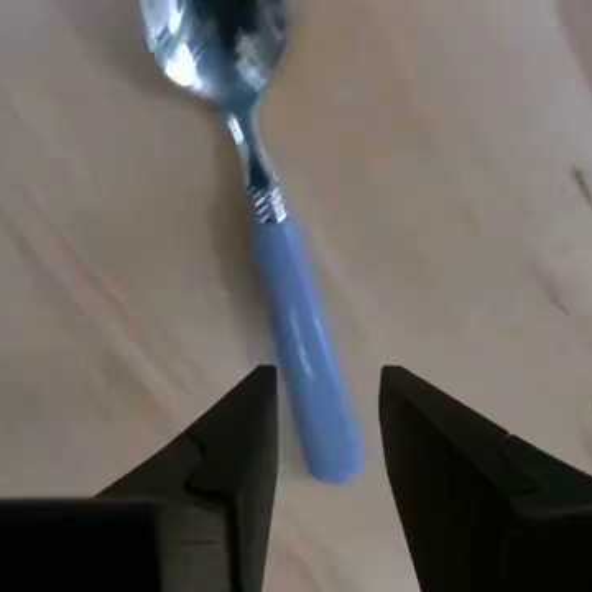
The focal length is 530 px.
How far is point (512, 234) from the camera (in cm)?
16.4
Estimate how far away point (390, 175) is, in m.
0.157
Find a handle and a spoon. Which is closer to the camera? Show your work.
Handle: pixel (324, 418), depth ≈ 16.4 cm
Spoon: pixel (214, 38), depth ≈ 12.9 cm
Comparison: 12.9 < 16.4
Closer: spoon
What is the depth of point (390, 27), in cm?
14.6
